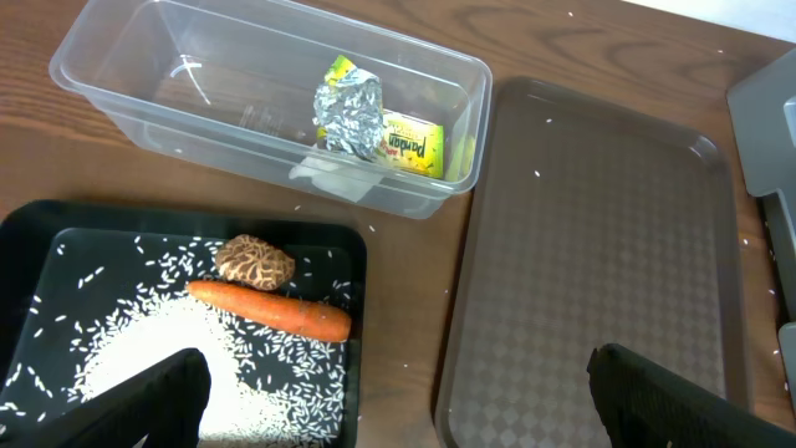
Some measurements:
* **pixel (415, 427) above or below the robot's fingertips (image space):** Below
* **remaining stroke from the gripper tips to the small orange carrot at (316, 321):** 18.4 cm
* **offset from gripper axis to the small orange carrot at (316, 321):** 6.7 cm left / 13.9 cm down
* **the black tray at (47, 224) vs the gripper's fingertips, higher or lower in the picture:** Higher
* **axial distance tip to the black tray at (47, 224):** 22.0 cm
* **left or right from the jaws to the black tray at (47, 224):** Left
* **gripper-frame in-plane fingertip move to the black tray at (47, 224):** 28.7 cm left / 7.1 cm down
